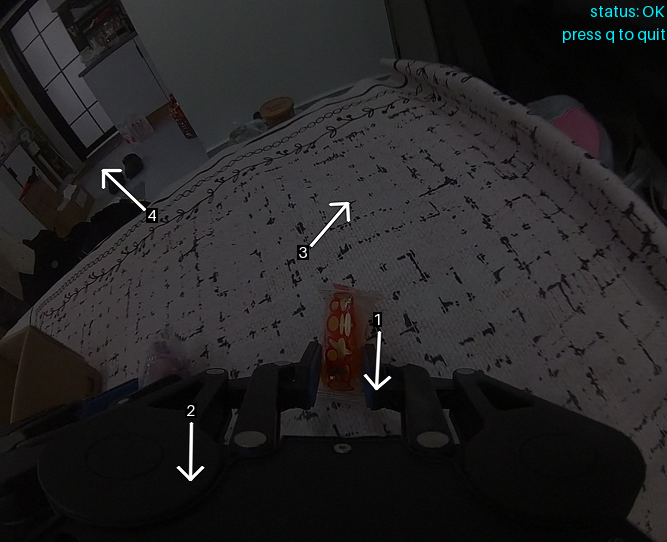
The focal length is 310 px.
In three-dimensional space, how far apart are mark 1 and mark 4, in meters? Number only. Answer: 2.532
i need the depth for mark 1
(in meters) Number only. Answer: 0.091
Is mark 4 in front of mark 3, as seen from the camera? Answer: No.
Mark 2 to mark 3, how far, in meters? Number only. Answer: 0.206
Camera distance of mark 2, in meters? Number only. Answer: 0.041
